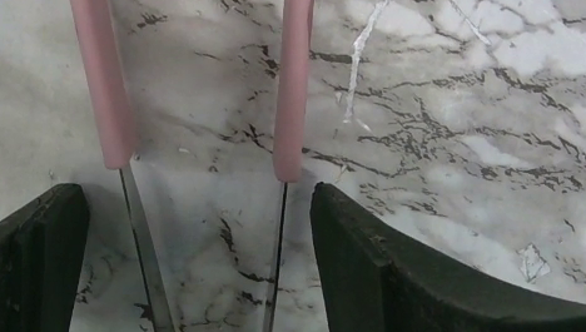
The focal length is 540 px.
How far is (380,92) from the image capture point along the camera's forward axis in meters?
0.153

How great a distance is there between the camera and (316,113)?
0.151 meters

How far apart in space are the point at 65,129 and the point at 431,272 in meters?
0.102

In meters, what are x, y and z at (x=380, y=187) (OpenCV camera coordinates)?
(0.024, 0.006, 0.160)

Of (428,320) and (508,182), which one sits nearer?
(428,320)

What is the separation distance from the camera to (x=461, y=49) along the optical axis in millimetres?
153

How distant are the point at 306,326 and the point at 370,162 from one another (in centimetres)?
5.3

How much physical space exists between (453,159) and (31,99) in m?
0.119

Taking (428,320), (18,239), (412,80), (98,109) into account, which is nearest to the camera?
(428,320)

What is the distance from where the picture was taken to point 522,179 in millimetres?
166

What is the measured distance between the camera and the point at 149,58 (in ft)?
0.461

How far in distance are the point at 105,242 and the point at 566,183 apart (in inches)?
5.25

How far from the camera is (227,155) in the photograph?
15.1 cm

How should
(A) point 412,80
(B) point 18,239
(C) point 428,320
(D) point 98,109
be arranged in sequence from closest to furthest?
(C) point 428,320
(B) point 18,239
(D) point 98,109
(A) point 412,80

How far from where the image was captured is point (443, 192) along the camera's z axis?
163 millimetres

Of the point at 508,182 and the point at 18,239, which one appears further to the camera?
the point at 508,182

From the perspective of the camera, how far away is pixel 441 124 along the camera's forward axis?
0.517 ft

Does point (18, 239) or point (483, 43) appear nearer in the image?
point (18, 239)

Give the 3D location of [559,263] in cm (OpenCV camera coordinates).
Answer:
(7.8, 2.8, 17.5)

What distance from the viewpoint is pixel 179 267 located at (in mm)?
157

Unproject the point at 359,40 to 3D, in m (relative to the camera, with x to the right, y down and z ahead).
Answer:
(0.018, -0.034, 0.148)

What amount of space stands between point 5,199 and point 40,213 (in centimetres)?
4.1
